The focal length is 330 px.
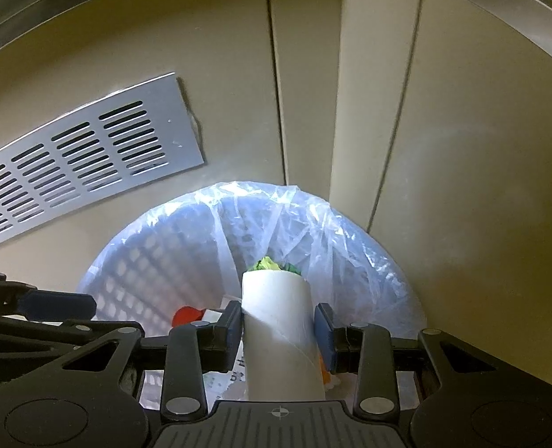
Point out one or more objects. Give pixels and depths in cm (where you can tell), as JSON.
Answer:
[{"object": "silver vent grille", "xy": [72, 159], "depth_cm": 19.1}, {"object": "blue mesh bin", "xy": [125, 243]}, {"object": "white paper cup", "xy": [280, 323], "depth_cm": 12.6}]

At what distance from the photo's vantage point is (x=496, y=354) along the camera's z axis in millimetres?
120

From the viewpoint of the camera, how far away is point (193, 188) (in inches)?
9.97

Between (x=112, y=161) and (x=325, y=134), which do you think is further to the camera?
(x=325, y=134)

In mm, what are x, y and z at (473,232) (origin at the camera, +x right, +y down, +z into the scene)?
(85, 3, 124)

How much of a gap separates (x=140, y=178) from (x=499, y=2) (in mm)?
234

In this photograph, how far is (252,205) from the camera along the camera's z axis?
0.816ft

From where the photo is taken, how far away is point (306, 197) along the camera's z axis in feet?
0.777

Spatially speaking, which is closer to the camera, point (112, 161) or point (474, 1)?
point (474, 1)

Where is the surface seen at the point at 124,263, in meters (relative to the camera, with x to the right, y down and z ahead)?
(-0.118, 0.031, 0.238)

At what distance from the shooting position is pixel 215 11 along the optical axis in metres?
0.150

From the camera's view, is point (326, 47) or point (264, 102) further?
point (264, 102)

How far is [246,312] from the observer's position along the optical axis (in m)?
0.133

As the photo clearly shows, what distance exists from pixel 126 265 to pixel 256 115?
0.150 metres

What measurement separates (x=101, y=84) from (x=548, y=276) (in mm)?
231

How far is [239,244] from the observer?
275mm

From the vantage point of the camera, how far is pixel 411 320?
182 millimetres

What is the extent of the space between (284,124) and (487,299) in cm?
17.4
